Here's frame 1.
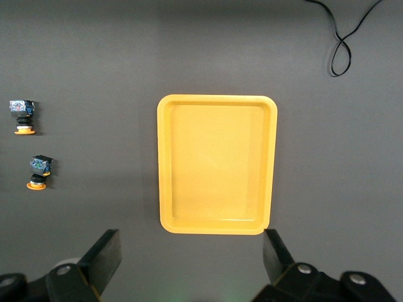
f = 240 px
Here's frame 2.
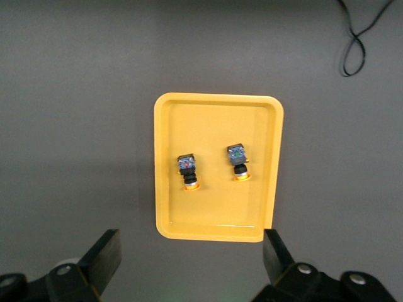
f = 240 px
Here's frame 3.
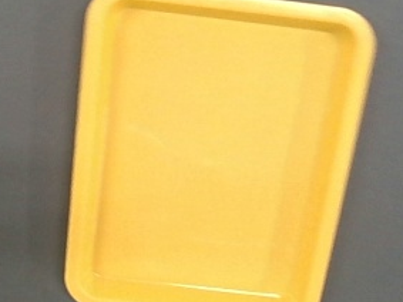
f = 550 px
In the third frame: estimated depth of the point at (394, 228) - 60.7 cm.
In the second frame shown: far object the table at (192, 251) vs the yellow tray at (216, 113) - The table.
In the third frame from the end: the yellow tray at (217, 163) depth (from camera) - 58.7 cm.
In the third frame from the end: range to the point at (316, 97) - 54.9 cm.
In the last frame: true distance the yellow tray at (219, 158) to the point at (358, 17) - 18.5 cm.
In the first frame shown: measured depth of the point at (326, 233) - 61.7 cm.
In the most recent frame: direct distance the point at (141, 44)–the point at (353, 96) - 20.6 cm.
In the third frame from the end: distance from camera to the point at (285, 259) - 11.5 cm.
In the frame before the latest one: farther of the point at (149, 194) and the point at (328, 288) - The point at (149, 194).
